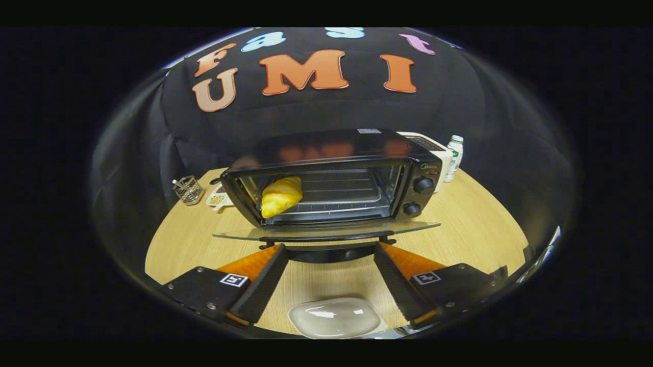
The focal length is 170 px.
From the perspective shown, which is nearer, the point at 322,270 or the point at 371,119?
the point at 322,270

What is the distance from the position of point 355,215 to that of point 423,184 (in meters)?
0.153

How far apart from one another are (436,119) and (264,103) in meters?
0.921

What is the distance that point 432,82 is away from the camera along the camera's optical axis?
55.5cm

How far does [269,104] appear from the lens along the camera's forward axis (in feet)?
2.270

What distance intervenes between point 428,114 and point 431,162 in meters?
0.718

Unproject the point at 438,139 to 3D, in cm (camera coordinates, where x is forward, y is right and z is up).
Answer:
(79.4, 64.2, 34.2)

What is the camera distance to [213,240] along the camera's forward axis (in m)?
0.353

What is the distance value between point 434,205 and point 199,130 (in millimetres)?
1271

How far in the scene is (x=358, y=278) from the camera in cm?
26.9

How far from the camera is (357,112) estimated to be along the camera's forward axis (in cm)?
72.8

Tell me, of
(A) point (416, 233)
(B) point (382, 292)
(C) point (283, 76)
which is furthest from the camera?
(C) point (283, 76)

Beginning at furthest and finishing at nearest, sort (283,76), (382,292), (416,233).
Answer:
1. (283,76)
2. (416,233)
3. (382,292)

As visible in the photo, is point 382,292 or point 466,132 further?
point 466,132

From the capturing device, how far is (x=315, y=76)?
23.52 inches

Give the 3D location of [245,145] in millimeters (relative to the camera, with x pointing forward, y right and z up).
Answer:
(849, -496, 299)

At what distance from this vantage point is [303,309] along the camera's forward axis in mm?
214

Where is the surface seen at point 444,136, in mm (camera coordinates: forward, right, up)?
(773, 678, 368)

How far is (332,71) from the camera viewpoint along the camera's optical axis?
0.578 metres

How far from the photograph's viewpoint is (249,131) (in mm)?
791

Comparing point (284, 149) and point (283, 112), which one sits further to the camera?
point (283, 112)

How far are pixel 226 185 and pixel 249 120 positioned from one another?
2.273 feet

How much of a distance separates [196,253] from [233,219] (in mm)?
173
